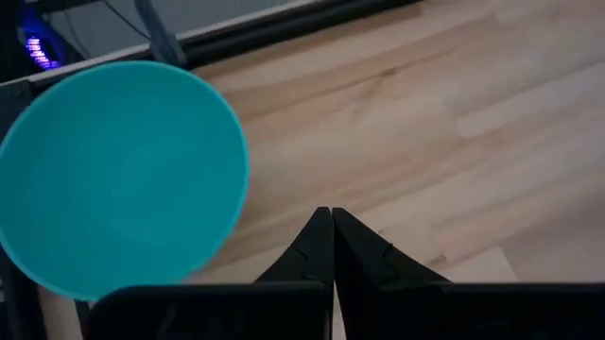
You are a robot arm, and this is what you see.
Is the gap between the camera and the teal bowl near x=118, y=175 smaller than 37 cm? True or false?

True

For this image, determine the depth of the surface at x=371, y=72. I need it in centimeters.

29.7

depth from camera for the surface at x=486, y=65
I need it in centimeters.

30.7

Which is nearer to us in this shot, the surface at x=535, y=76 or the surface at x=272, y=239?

surface at x=272, y=239

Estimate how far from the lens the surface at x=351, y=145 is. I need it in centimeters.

27.9

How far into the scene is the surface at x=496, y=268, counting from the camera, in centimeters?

26.3

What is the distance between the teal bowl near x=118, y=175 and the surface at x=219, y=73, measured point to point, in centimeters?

12.6

